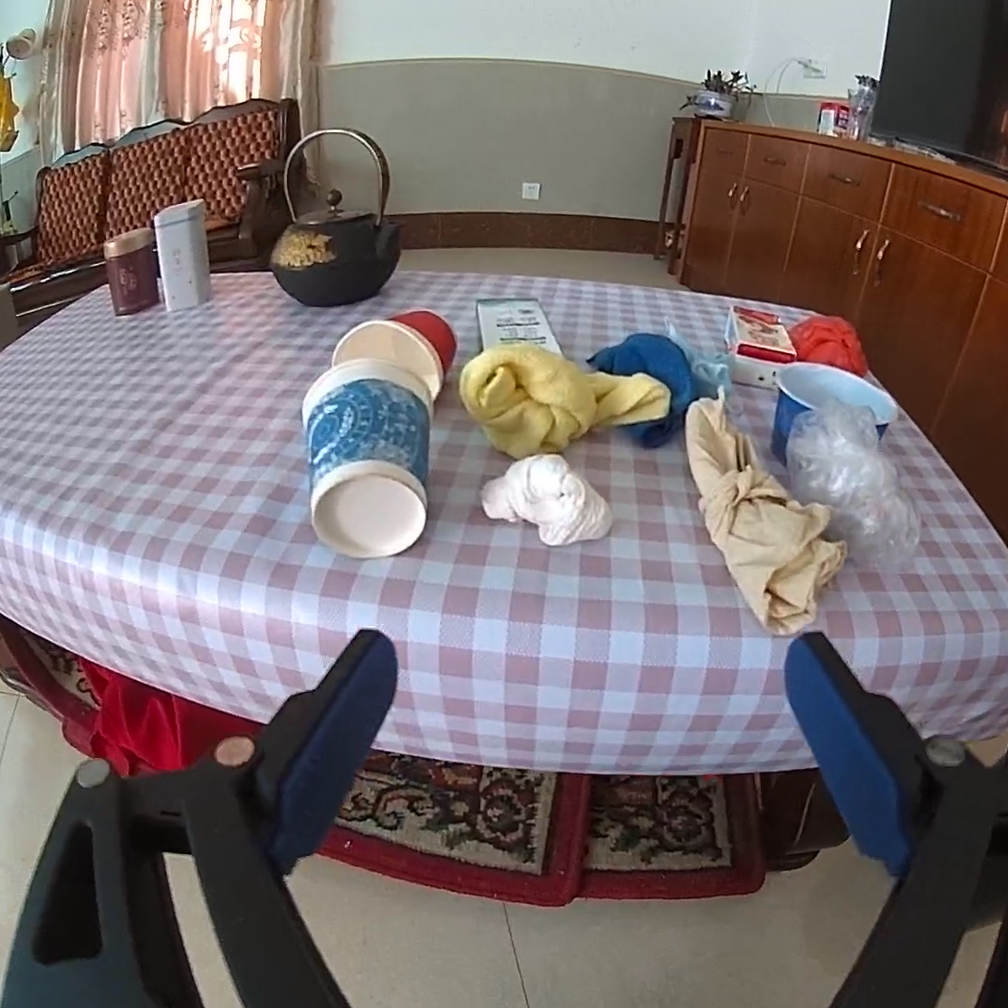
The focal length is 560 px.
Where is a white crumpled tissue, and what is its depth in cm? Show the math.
Location: (552, 501)
Edge pixels: (507, 468), (580, 542)
Size in the image = √((580 - 507)² + (542 - 468)²) = 104 px
Physical size ≈ 4.9 cm
Depth = focal length × physical size / size in the image = 560 × 4.9 / 104 = 26.4 cm
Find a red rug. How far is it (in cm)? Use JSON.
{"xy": [511, 831], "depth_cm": 44.5}
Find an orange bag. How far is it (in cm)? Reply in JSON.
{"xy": [828, 347], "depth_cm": 40.9}
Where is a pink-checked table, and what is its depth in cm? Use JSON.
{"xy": [148, 505], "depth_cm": 25.3}
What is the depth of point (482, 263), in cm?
232.8
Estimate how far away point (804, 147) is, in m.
1.37
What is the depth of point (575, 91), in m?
2.15
